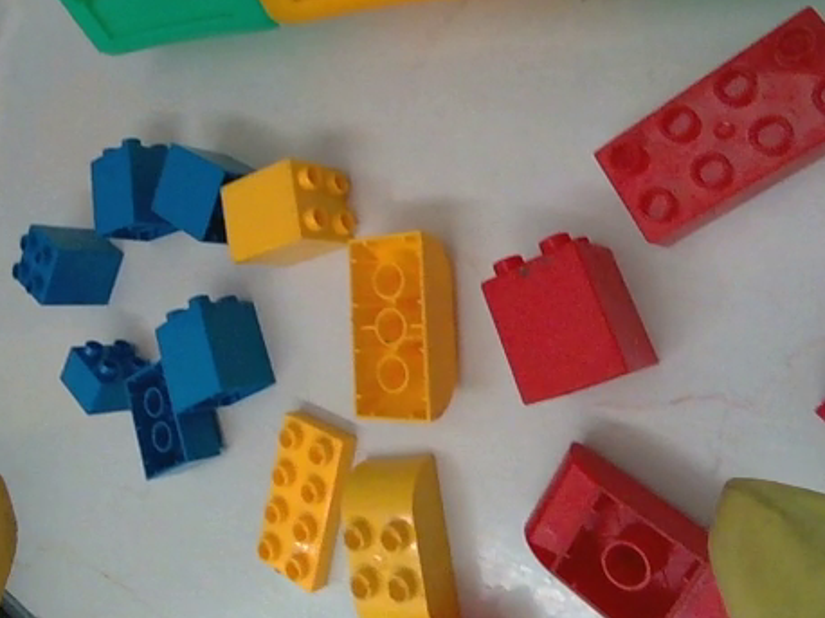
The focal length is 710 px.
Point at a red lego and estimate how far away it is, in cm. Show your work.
Position in the image: (795, 96)
Edges: (710, 77), (774, 181)
Span in pixels = √((774 − 710)² + (181 − 77)²) = 122 px
Actual span ≈ 3.2 cm
Distance from the camera = focal length × actual span ÷ span in pixels = 710 × 3.2 ÷ 122 = 18.6 cm
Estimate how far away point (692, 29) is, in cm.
20.8
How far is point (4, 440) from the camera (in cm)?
44.7
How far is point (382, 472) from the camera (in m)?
0.26
